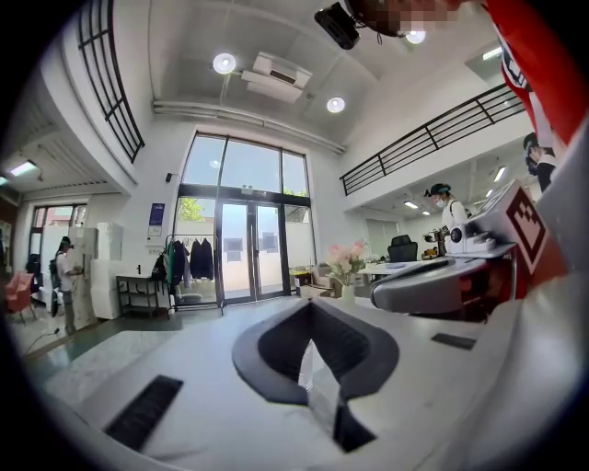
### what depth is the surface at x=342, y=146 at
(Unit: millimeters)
4672 millimeters

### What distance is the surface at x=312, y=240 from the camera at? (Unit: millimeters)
4109 millimeters

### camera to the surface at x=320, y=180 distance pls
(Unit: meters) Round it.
4.40 meters

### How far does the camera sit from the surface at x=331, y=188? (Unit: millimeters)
4590 millimeters

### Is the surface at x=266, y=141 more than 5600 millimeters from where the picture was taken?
no

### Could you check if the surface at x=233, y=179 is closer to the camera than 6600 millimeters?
yes

